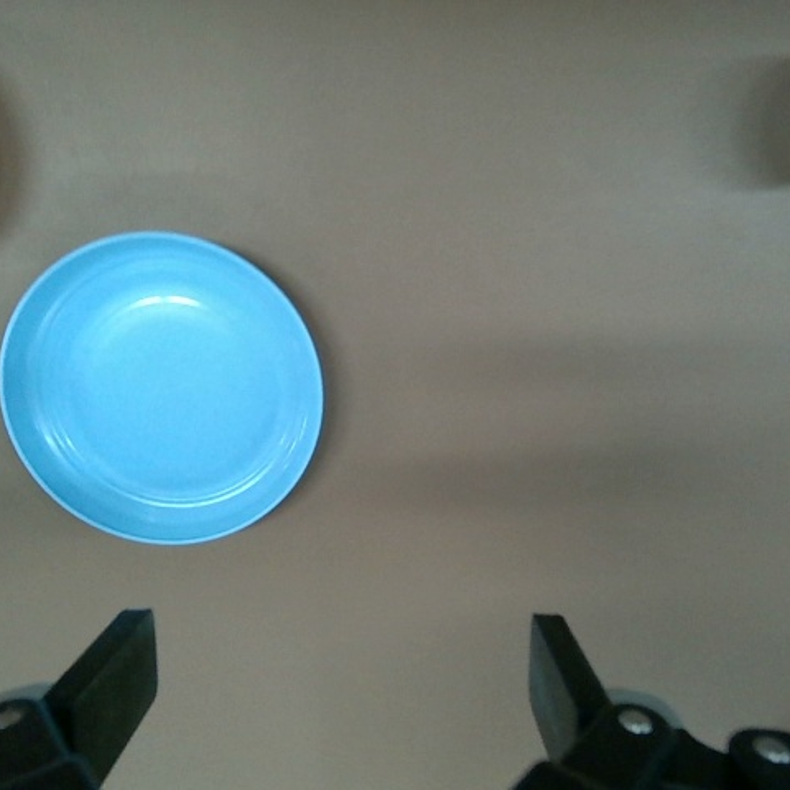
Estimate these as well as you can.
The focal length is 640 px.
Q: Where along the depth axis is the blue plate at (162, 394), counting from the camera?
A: The camera is 16.3 inches from the blue plate at (162, 394).
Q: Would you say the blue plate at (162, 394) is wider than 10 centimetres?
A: Yes.
